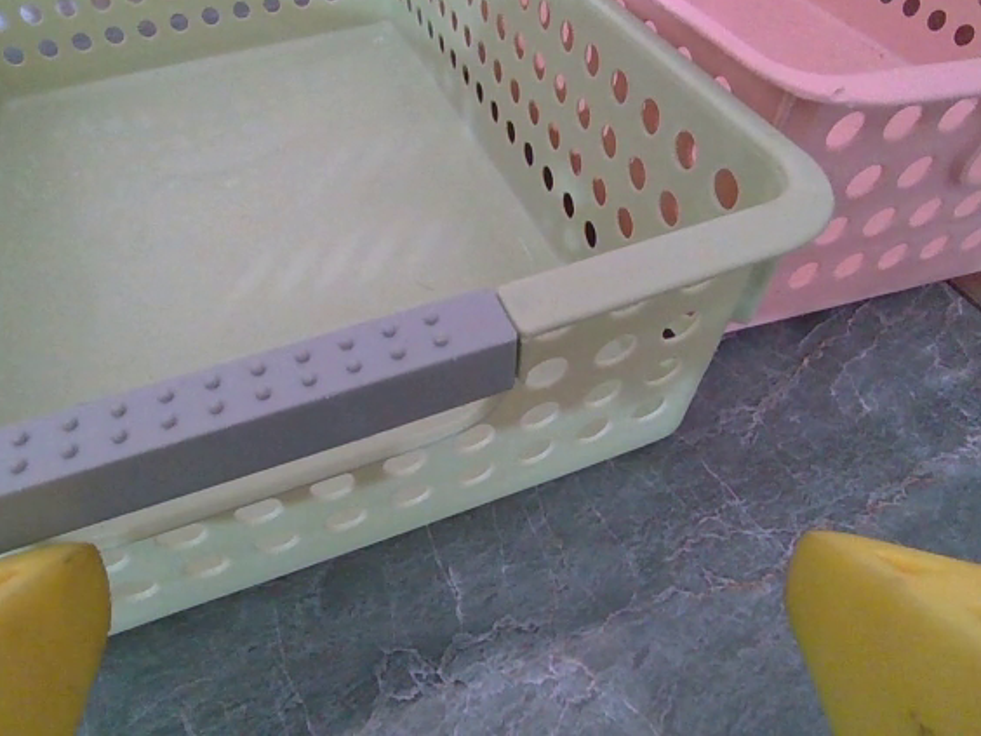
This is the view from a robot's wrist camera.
Question: The green basket at pixel (644, 249) lands on which side, right or left, if the image is flipped side-to-side?
Answer: left

Question: With sorted(objs, key=lambda o: o.x), would the green basket at pixel (644, 249) appear after or before a detection at the image's centre column?
Answer: after

